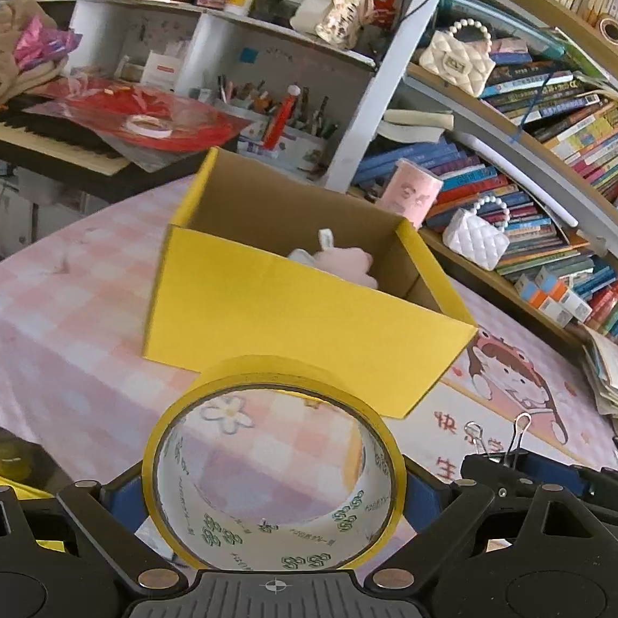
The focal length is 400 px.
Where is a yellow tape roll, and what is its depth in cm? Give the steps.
Pixel: (209, 538)
Opposite edges: (142, 463), (404, 463)
Size in the image = 404 − 142 = 262 px
Actual size ≈ 7.9 cm
Depth = focal length × actual size / size in the image = 400 × 7.9 / 262 = 12.1 cm
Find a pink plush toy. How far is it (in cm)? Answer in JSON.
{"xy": [352, 264], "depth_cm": 38.5}
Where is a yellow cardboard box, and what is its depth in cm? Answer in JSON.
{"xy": [227, 295], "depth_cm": 26.3}
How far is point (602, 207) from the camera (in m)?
0.562
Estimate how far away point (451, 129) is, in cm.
63.0
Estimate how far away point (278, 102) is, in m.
0.814
